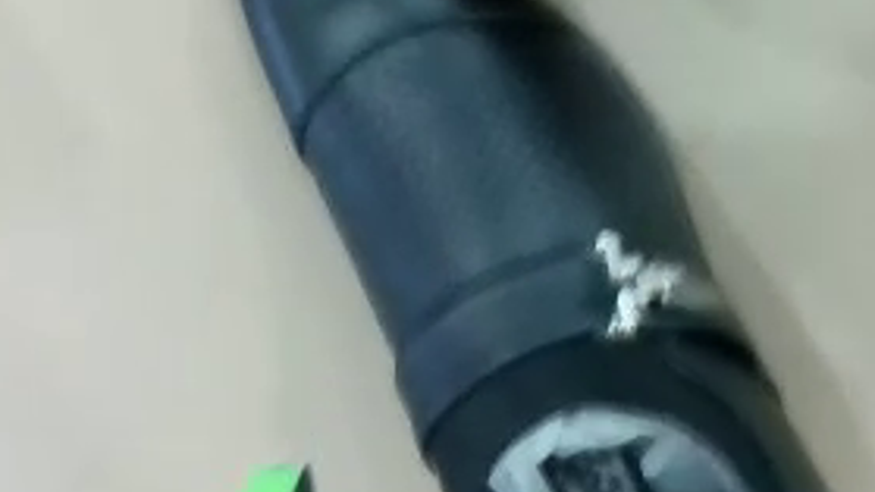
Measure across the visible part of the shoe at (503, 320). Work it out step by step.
True size ≈ 8.4 cm
Edges: (395, 371), (694, 233)
Size in the image = √((694 - 395)² + (371 - 233)²) = 329 px
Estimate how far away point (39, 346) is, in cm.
36.3
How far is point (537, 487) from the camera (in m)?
0.296
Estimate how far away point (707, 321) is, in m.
0.266
